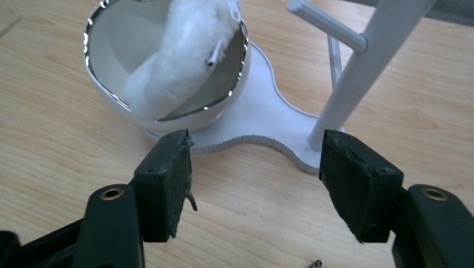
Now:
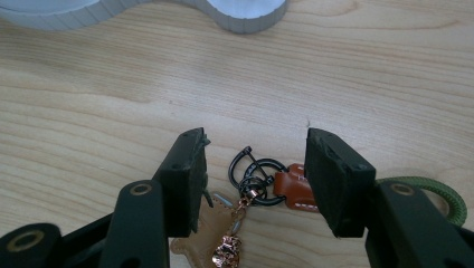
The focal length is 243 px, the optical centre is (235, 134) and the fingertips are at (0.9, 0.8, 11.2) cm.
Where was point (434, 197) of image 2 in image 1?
out of view
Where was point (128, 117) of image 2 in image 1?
[229, 224]
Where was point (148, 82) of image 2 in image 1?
[245, 199]
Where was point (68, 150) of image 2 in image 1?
[184, 243]
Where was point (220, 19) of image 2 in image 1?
[297, 162]
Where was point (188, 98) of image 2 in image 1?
[273, 216]
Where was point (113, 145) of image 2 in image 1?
[217, 244]
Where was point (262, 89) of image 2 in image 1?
[326, 216]
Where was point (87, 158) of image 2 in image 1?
[197, 251]
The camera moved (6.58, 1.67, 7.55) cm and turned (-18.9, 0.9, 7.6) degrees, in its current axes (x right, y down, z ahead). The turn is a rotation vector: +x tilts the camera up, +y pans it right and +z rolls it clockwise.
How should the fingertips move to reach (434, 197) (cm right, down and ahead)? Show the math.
In image 1: out of view, so can't triangulate
Depth ≈ 14.2 cm
Right of the camera = (x - centre x) · depth / focal length = (434 - 235) · 14.2 / 243 = 11.6 cm
Down from the camera = (y - centre y) · depth / focal length = (197 - 134) · 14.2 / 243 = 3.7 cm
Offset = (right, down, depth) - fingertips = (11.6, 3.7, 14.2) - (0.9, 0.8, 11.2) = (10.7, 2.9, 3.0) cm
Between the fingers? no
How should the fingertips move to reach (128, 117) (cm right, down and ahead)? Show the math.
In image 1: (229, 224)
Lens distortion: small
Without the rotation = (229, 224) rotated by (18.9, -0.9, -7.6) degrees = (232, 141)
Shift in x = 232 - 128 = 104 px
Pixels from centre = 232 - 235 = -3 px
Depth = (focal length · move right - pixels from centre · move ahead) / shift = (243 · 6.58 - (-3) · 7.55) / 104 = (1598.94 - (-22.65)) / 104 = 1621.59 / 104 = 15.6 cm
Right of the camera = (x - centre x) · depth / focal length = (128 - 235) · 15.6 / 243 = -6.9 cm
Down from the camera = (y - centre y) · depth / focal length = (117 - 134) · 15.6 / 243 = -1.1 cm
Offset = (right, down, depth) - fingertips = (-6.9, -1.1, 15.6) - (0.9, 0.8, 11.2) = (-7.8, -1.9, 4.4) cm
Between the fingers? no
